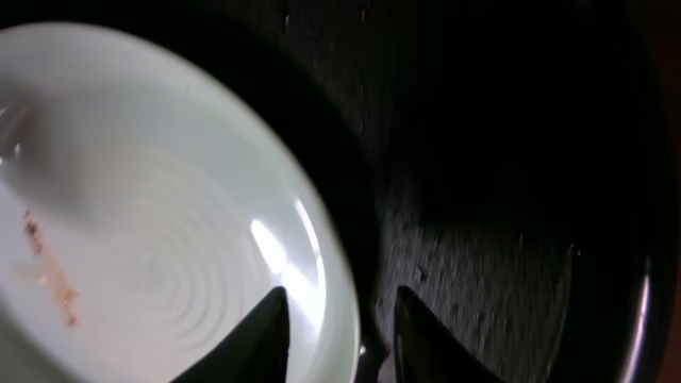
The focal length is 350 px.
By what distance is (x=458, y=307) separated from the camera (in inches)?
4.76

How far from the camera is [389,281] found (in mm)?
124

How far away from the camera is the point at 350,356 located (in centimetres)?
13.2

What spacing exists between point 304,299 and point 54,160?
114mm

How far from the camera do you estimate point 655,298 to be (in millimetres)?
105

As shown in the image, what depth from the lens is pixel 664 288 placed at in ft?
0.341

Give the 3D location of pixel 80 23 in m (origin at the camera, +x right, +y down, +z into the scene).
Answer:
(-0.088, -0.057, 0.117)

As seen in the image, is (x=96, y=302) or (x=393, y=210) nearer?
(x=393, y=210)

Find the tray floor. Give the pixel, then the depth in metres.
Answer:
(500, 214), 0.109 metres

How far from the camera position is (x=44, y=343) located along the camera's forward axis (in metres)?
0.172

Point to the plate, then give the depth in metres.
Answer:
[161, 245], 0.134 metres

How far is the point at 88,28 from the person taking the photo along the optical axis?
0.116 meters

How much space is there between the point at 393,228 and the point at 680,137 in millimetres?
84

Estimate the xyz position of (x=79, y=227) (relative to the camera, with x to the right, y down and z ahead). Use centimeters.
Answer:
(-10.8, 1.5, 14.3)

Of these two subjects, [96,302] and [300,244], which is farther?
[96,302]

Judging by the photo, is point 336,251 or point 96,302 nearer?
point 336,251

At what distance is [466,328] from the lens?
122mm

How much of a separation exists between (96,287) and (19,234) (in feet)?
0.152

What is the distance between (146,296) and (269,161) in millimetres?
83
